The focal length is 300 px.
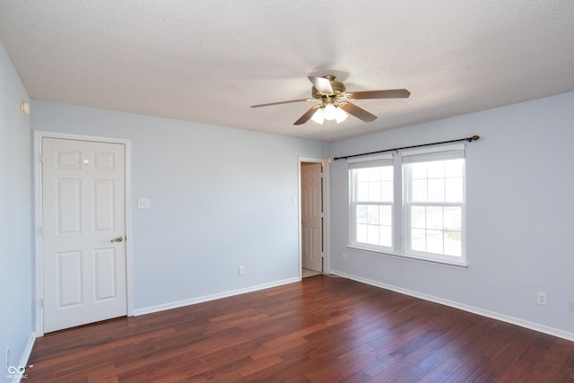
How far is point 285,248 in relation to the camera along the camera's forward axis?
4941mm

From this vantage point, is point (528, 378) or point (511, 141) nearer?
point (528, 378)

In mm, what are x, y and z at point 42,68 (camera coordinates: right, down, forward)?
(-1907, -959, 2365)

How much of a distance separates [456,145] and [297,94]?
2.21 m

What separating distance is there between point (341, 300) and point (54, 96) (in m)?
4.01

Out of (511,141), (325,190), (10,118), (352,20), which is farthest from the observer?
(325,190)

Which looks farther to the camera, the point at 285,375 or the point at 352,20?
the point at 285,375

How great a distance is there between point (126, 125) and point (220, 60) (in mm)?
1949

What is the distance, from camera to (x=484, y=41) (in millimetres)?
1984

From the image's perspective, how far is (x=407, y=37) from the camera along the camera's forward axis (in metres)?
1.93

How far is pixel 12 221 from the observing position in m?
2.24

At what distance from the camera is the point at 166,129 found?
12.6 feet

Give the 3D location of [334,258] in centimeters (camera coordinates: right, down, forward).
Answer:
(86, 121, 544)

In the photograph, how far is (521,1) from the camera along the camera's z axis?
1.58m

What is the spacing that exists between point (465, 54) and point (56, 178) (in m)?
3.91

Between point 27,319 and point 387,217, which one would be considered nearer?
point 27,319

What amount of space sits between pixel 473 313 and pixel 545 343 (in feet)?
2.47

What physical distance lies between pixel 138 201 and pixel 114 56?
1898mm

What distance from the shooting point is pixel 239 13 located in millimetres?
1665

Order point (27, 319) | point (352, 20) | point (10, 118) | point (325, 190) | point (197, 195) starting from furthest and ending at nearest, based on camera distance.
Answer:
point (325, 190)
point (197, 195)
point (27, 319)
point (10, 118)
point (352, 20)

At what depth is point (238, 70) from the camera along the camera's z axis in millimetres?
2398

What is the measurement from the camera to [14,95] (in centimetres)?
235

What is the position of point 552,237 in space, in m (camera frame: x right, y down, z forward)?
(2.67, 0.46, 3.06)
